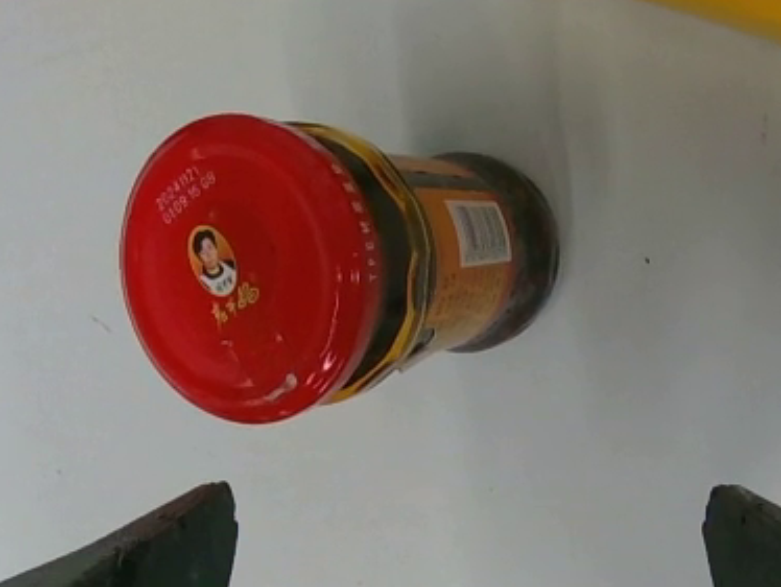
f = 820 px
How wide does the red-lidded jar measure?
0.060 meters.
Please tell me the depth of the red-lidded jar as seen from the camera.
0.164 meters.
